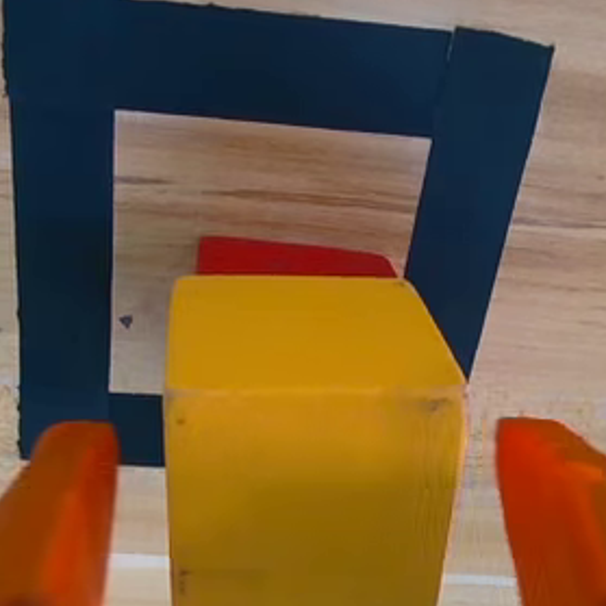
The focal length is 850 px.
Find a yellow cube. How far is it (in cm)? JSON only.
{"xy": [316, 452], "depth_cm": 11.1}
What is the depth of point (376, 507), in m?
0.12
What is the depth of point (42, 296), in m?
0.18
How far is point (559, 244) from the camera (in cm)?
18.0
